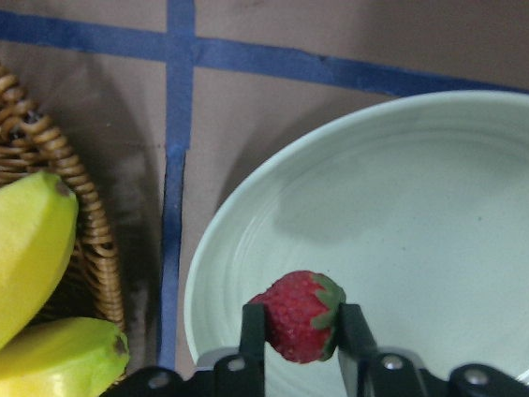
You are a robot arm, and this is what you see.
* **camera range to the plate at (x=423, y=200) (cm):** 16.9
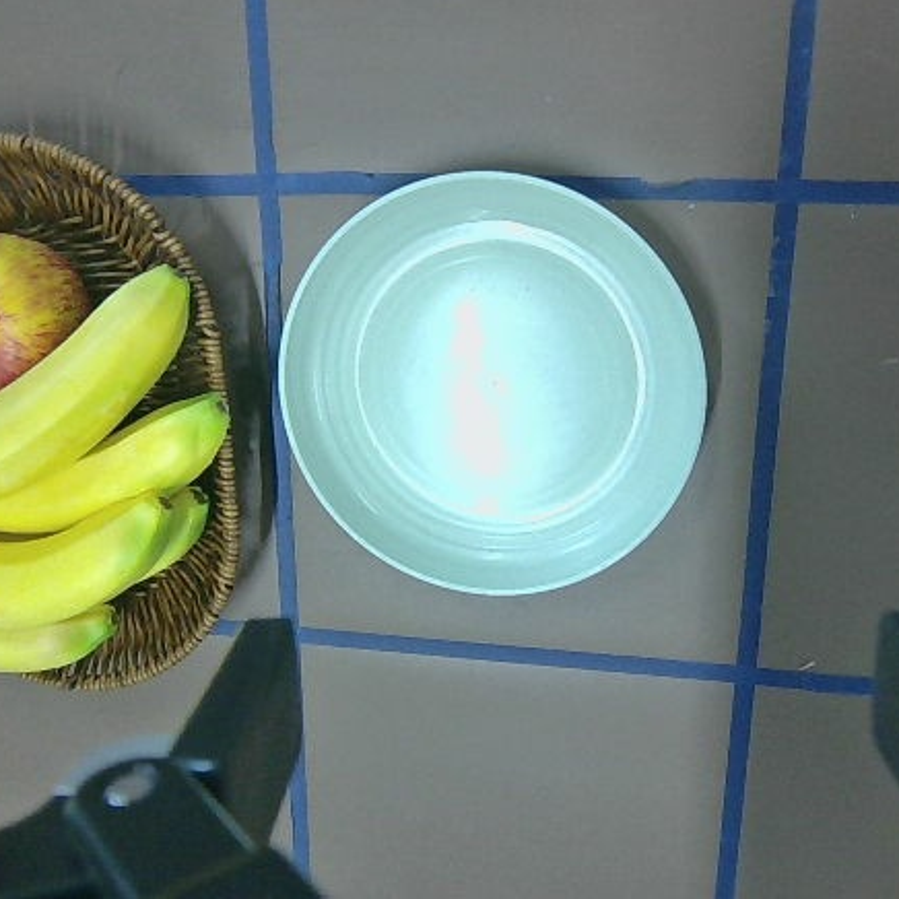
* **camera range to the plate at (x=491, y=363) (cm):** 45.4
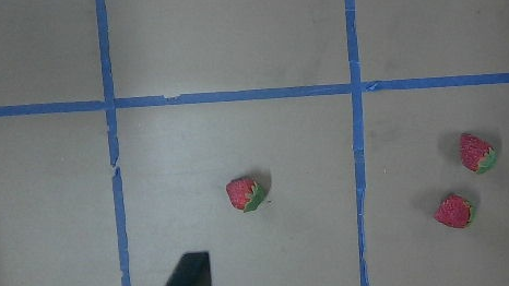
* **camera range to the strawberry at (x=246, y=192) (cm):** 48.1
